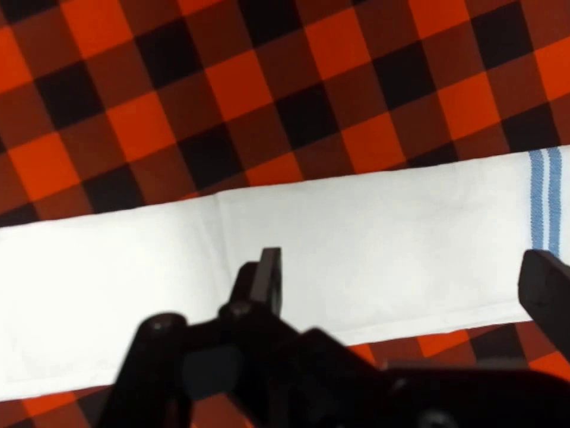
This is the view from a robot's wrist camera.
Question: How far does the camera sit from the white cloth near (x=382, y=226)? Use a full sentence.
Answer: The depth of the white cloth near (x=382, y=226) is 34.5 centimetres.

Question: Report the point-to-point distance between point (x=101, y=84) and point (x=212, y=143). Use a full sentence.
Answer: Going straight from point (x=101, y=84) to point (x=212, y=143) covers 9.2 centimetres.

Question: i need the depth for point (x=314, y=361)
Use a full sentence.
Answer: The z-distance from the camera to point (x=314, y=361) is 8.9 centimetres.

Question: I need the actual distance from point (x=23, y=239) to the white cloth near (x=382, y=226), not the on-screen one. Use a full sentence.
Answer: Going straight from point (x=23, y=239) to the white cloth near (x=382, y=226) covers 28.2 centimetres.

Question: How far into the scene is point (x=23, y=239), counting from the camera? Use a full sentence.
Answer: Point (x=23, y=239) has a depth from the camera of 35.6 centimetres.

